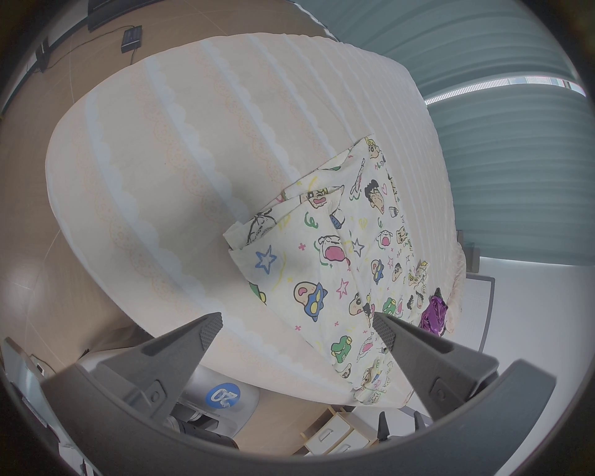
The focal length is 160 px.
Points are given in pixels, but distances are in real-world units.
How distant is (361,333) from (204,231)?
0.907 feet

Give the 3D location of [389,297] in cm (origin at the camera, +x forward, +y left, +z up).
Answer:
(31.9, -20.9, -13.3)

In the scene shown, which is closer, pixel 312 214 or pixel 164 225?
pixel 164 225

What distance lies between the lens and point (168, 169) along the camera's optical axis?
108 mm

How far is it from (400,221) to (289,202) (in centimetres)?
29.1

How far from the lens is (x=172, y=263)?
114 mm

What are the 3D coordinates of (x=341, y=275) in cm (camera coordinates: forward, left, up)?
(20.0, -5.7, -4.8)

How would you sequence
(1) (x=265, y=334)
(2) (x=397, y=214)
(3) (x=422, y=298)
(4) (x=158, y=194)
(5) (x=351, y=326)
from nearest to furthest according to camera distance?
(4) (x=158, y=194) → (1) (x=265, y=334) → (5) (x=351, y=326) → (2) (x=397, y=214) → (3) (x=422, y=298)

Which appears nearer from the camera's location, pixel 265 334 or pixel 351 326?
pixel 265 334

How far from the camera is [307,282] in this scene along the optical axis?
0.576 ft

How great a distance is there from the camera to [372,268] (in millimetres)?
261

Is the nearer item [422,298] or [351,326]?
[351,326]

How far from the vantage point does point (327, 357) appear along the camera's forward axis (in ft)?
0.678

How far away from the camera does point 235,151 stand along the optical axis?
0.462 feet

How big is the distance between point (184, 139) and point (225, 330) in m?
0.187

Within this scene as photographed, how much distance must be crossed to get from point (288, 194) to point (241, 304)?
0.122 meters

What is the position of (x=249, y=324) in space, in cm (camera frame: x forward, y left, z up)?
(15.2, 4.9, -9.0)

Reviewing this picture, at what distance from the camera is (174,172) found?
111 millimetres

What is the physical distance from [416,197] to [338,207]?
1.183ft

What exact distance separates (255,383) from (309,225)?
8.32 inches

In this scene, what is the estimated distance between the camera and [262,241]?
5.20 inches

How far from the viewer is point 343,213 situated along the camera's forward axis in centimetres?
21.5

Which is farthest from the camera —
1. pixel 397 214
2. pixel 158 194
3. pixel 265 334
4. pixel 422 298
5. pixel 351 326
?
pixel 422 298
